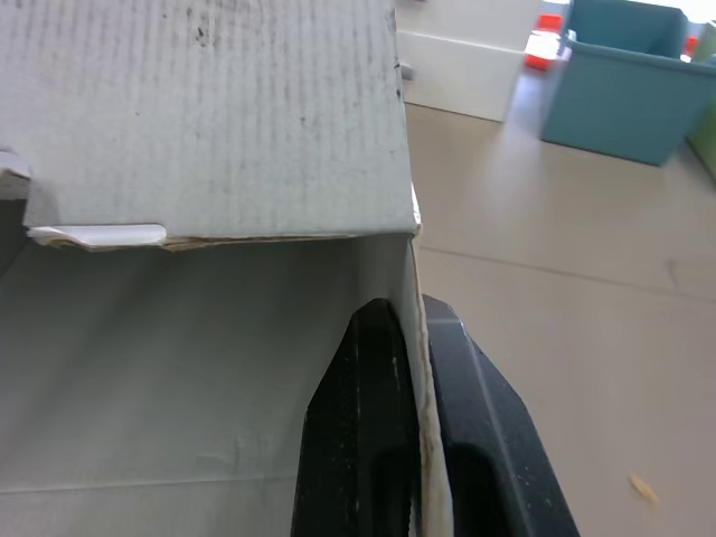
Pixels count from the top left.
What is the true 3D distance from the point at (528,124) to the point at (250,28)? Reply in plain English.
That's roughly 12.8 inches.
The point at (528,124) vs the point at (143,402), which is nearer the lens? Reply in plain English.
The point at (143,402) is the nearer one.
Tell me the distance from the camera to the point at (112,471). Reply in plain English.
Its depth is about 5.0 inches.
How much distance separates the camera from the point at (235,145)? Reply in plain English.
Somewhere near 2.2 inches.
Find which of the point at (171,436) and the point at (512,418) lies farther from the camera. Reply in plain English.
It's the point at (171,436).
